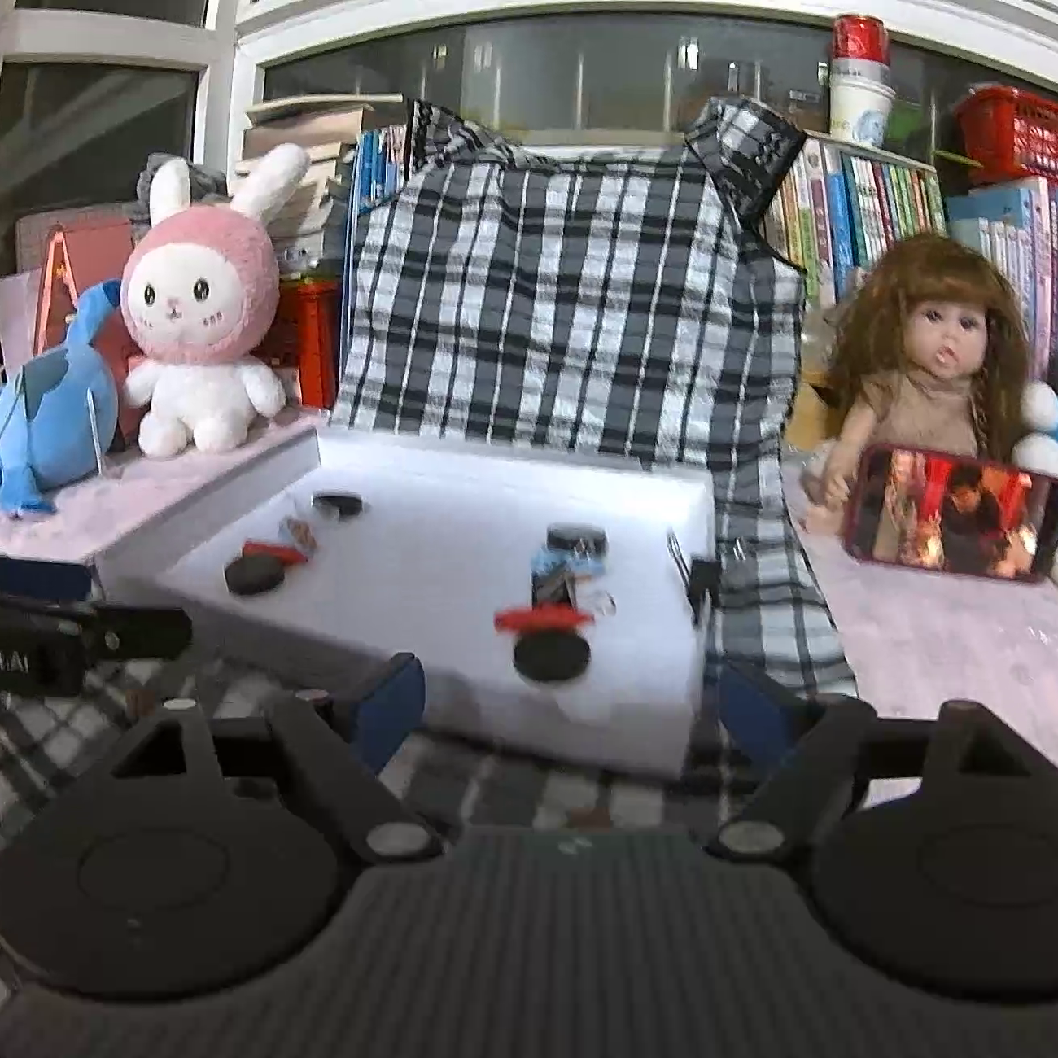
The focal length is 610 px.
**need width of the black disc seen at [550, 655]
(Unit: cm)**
3.3 centimeters or so.

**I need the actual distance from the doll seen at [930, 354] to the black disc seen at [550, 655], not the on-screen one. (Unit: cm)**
It's about 33.5 centimeters.

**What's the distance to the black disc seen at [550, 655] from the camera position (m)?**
Depth: 0.258 meters.

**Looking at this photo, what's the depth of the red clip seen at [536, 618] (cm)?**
It's about 27.4 centimeters away.

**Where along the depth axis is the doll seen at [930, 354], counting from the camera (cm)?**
Around 36.8 centimeters.

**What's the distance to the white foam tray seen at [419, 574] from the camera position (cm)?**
Roughly 31.7 centimeters from the viewpoint.

